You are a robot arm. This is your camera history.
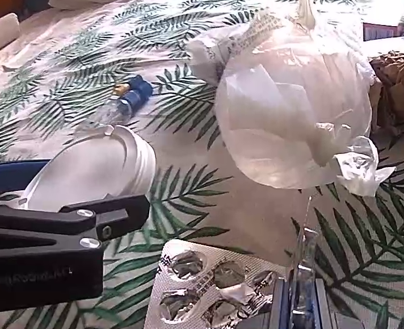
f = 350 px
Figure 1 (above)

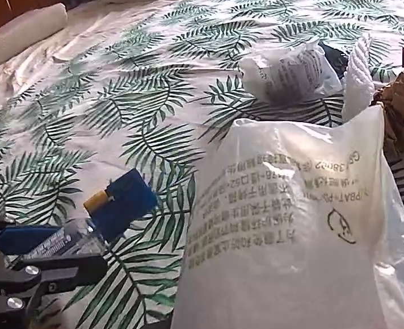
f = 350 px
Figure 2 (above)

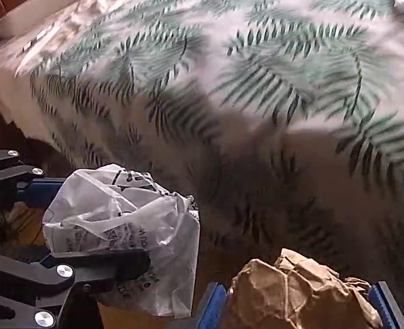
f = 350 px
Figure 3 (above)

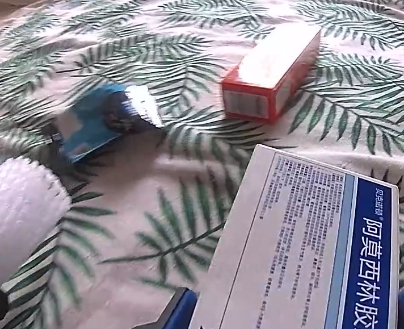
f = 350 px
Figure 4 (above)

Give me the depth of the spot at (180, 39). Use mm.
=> 393
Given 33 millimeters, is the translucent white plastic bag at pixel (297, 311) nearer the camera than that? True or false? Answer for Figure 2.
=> false
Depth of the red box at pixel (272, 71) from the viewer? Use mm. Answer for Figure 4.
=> 251
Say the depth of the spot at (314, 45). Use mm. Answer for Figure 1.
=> 185
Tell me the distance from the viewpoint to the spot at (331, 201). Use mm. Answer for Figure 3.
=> 251
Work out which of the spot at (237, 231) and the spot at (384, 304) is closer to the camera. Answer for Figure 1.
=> spot at (384, 304)
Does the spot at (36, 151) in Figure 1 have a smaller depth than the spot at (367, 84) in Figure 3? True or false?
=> false
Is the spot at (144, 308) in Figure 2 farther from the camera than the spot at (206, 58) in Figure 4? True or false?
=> false
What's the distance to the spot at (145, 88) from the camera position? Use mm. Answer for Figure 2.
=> 479
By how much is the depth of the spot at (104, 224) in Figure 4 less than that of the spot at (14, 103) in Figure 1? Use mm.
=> 289
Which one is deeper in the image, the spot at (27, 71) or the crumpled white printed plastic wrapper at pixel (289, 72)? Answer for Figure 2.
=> spot at (27, 71)
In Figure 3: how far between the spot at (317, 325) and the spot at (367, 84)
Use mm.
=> 219
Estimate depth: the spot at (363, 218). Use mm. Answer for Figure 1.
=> 179
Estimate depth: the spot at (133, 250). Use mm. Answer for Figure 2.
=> 255
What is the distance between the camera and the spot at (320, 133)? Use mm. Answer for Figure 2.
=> 107
